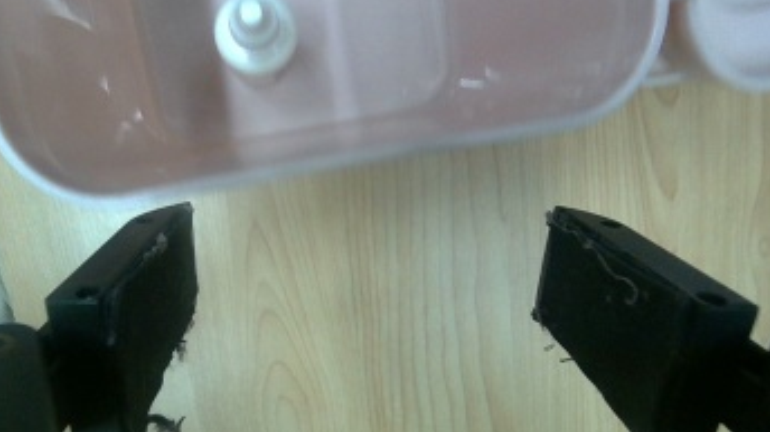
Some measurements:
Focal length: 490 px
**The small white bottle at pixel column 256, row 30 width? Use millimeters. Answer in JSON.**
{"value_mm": 38}

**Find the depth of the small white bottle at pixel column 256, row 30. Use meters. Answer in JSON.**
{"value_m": 0.226}

